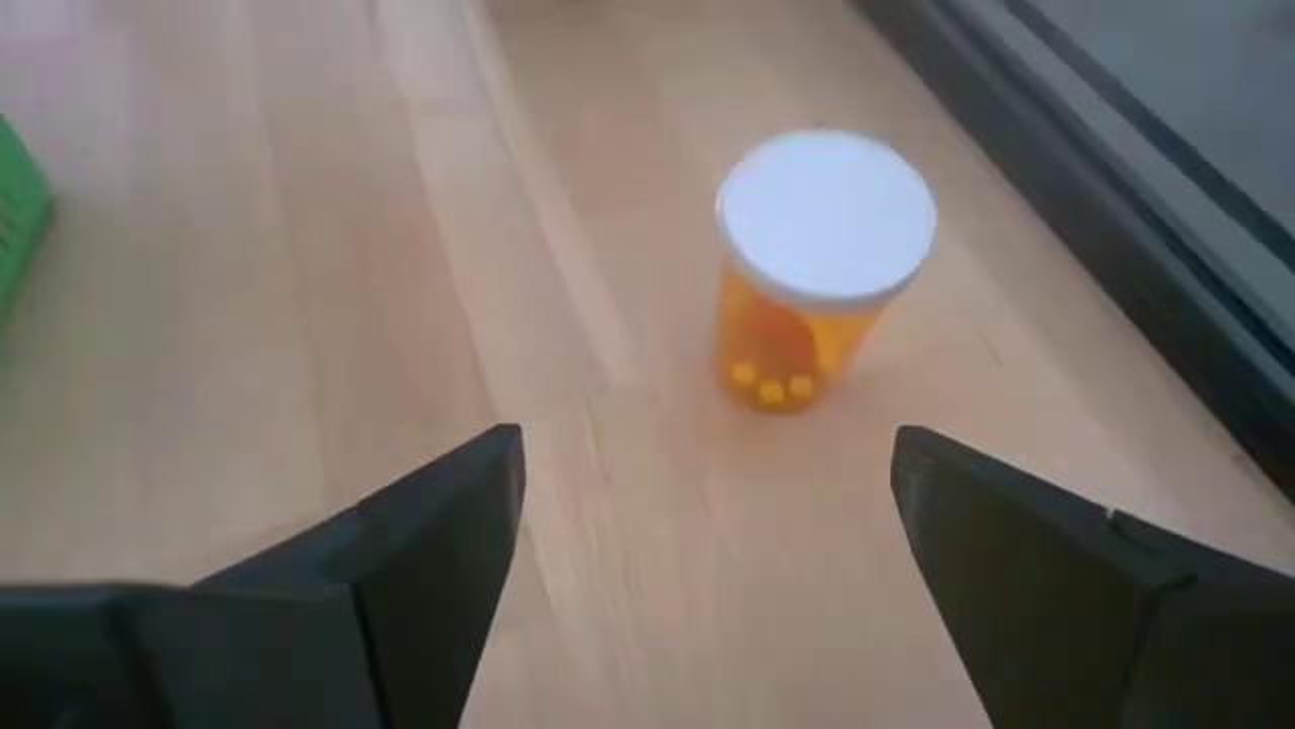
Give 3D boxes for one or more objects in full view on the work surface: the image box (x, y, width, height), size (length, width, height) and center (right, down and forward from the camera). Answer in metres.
orange pill bottle: [714, 130, 223, 283]; [0.044, 0.044, 0.067]; [0.039, -0.018, 0.170] m

